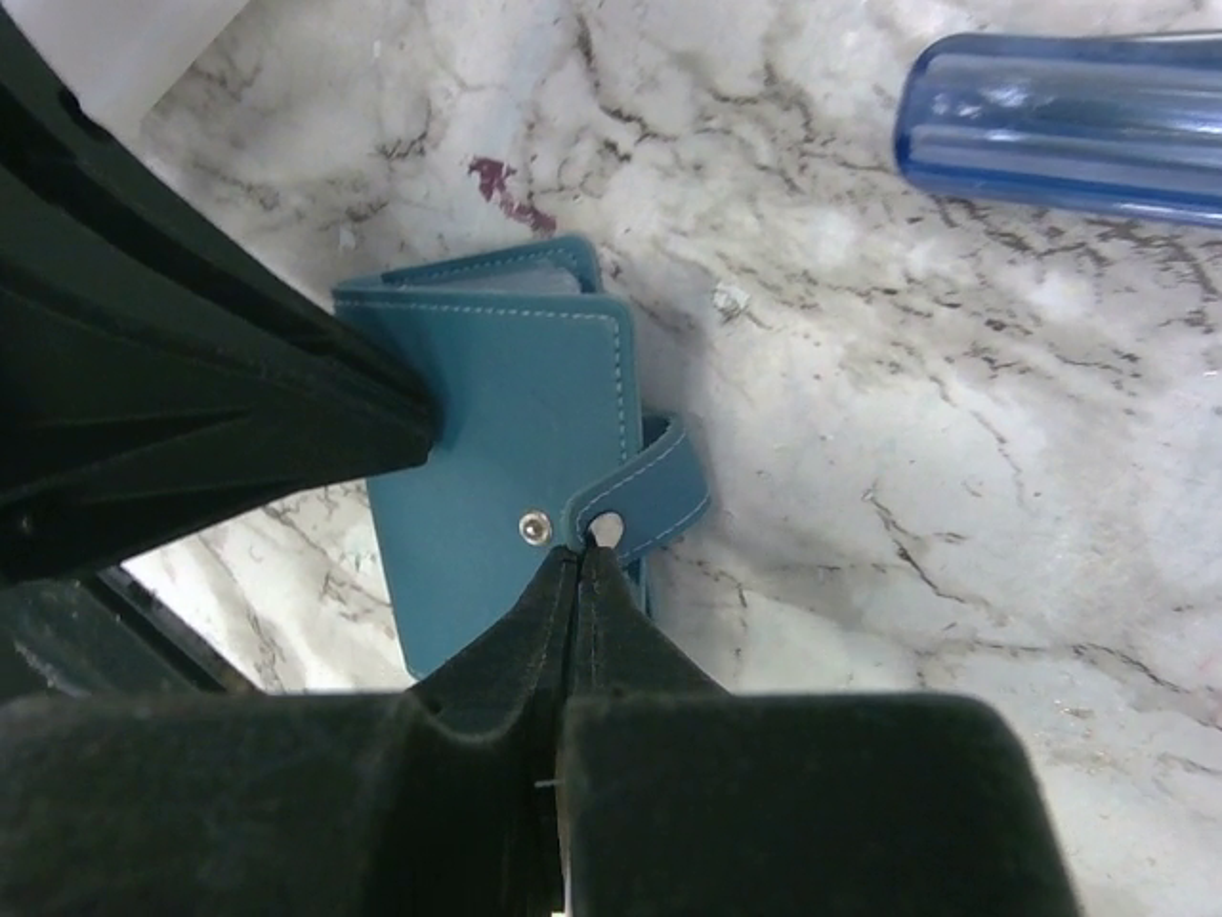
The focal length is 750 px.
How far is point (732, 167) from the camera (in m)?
0.144
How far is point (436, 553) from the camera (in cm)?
18.6
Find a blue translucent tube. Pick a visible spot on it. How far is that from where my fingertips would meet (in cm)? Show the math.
Where the fingertips would meet: at (587, 562), depth ≈ 14.9 cm
Blue translucent tube: at (1104, 125), depth ≈ 10.4 cm
Forward = object depth − fingertip depth = 10.4 − 14.9 = -4.5 cm
Right of the fingertips ≈ 7.5 cm
Down from the fingertips ≈ -6.7 cm
Total distance = √(forward² + right² + down²) = √((-4.5)² + 7.5² + (-6.7)²) = 11.0 cm
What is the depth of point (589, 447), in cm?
15.3
